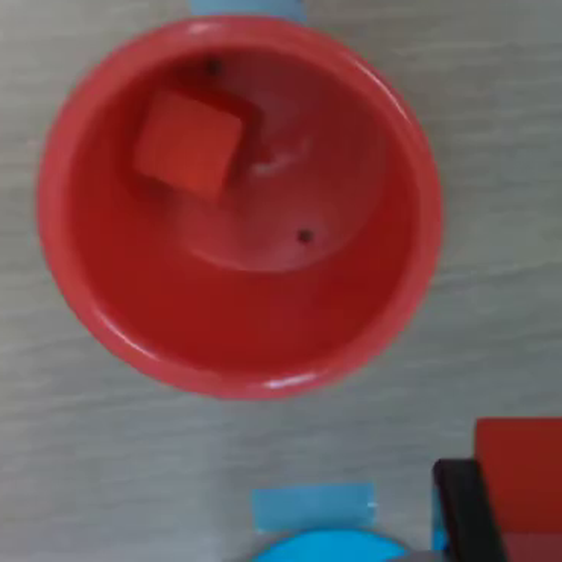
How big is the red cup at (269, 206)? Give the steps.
Actual span ≈ 9.4 cm
Endpoints: (38, 206), (439, 206)
Span in the image = 439 − 38 = 401 px
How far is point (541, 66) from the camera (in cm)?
28.7
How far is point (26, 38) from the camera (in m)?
0.278
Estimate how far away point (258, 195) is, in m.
0.289
